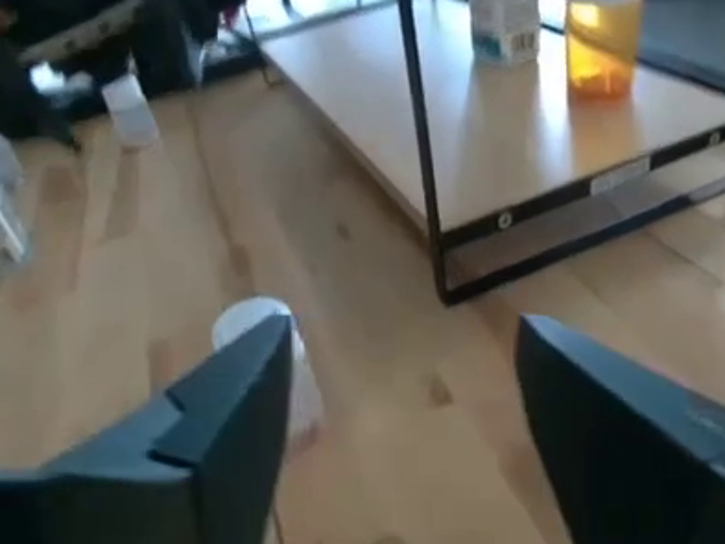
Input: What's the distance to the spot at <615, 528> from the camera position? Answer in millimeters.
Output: 77 mm.
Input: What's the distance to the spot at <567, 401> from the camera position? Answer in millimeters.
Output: 87 mm.
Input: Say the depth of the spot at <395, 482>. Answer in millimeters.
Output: 188 mm.
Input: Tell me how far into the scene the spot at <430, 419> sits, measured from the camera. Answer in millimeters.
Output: 202 mm.
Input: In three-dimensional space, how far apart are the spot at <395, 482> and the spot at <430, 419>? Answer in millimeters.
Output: 24 mm.
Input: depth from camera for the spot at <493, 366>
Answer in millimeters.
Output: 213 mm.
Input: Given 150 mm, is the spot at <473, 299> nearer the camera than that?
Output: Nope.
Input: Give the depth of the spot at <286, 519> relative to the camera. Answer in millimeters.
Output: 186 mm.
